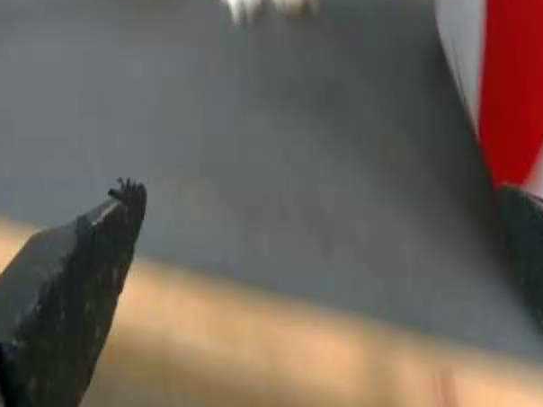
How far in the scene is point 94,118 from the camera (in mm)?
302

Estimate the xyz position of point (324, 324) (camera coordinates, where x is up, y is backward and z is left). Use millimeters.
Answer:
(-40, -190, -24)

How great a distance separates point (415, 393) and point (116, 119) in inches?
9.05

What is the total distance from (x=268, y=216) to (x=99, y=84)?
6.95 inches

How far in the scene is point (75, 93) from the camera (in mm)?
323

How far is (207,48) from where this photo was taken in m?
0.374

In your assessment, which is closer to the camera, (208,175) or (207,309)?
(207,309)

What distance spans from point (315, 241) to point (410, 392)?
0.246 ft

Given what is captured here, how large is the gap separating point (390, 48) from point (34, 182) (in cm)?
28.7

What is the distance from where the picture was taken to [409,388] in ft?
0.559

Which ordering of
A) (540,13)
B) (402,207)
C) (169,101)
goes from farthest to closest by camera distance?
(169,101) → (402,207) → (540,13)

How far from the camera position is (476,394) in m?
0.168

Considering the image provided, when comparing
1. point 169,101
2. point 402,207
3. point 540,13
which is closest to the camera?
point 540,13

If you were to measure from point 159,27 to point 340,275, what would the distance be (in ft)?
0.913

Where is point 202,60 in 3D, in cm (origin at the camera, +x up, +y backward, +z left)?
(8.8, -35.8, 5.5)

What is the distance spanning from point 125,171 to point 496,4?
212 millimetres

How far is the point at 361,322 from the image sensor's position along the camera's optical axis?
19.1 cm

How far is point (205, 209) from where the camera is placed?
0.238 metres

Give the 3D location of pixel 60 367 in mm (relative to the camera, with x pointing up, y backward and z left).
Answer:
(-23, -85, 40)

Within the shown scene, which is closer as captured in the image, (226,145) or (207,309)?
(207,309)

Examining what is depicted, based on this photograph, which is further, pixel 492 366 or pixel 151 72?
pixel 151 72

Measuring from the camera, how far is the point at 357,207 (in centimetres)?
24.0

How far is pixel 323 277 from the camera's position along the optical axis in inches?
8.18
